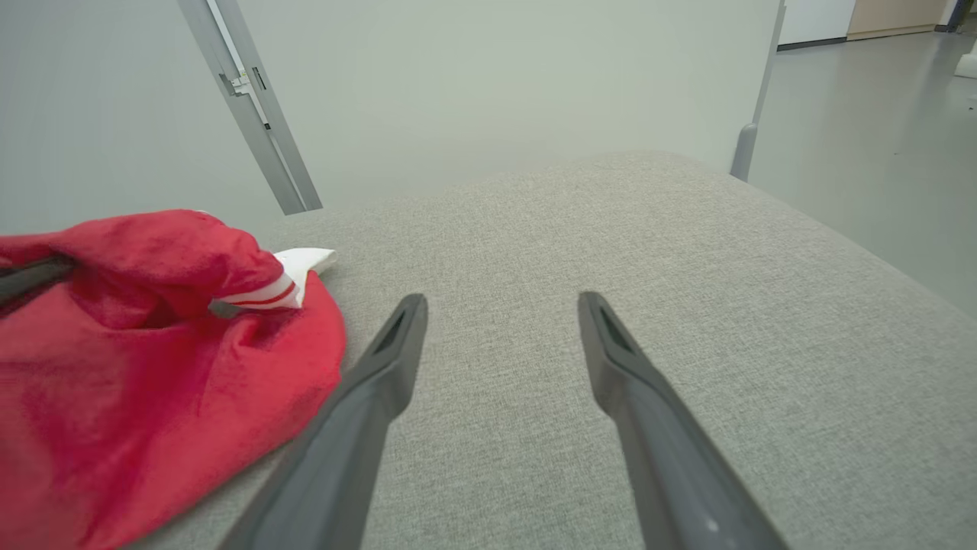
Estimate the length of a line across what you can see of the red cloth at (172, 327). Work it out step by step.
Real size ≈ 15.0 cm
Opposite edges: (172, 211), (172, 516)
Size in the image = 516 − 211 = 305 px
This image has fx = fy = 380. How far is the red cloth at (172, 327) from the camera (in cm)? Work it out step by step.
Distance = focal length × real size / size in the image = 380 × 15.0 / 305 = 18.7 cm
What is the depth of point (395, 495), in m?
0.169
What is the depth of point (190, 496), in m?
0.160
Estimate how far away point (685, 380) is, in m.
0.194
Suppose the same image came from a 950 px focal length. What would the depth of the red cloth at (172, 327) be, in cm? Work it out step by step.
Distance = focal length × real size / size in the image = 950 × 15.0 / 305 = 46.7 cm
